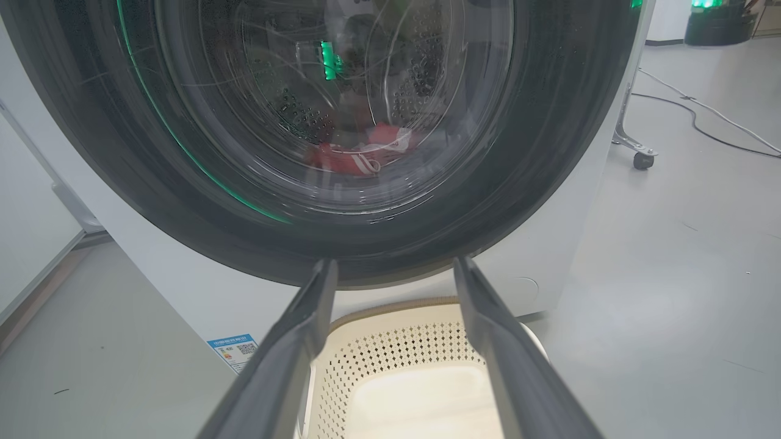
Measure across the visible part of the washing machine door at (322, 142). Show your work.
True span ≈ 43.7 cm
Edges: (72, 142), (590, 142)
Apparent span = 590 - 72 = 518 px
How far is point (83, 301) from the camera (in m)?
0.535
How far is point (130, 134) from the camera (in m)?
0.244
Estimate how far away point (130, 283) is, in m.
0.575
